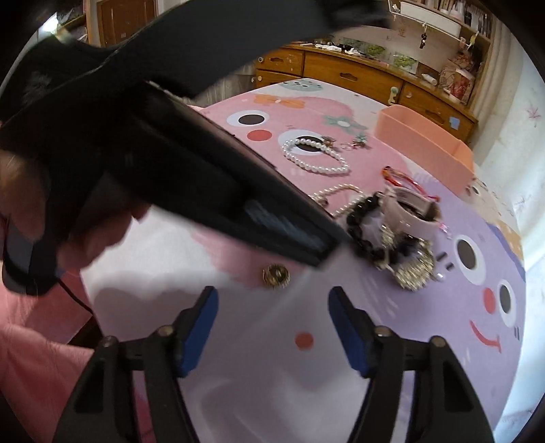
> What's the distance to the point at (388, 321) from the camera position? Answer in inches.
~5.2 inches
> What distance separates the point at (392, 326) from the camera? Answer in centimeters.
~12.9 centimeters
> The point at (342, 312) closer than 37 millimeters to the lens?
no
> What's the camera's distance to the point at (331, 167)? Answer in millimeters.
~228 millimeters
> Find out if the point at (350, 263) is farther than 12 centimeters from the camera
yes
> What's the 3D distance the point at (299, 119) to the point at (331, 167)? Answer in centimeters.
~13.0 centimeters
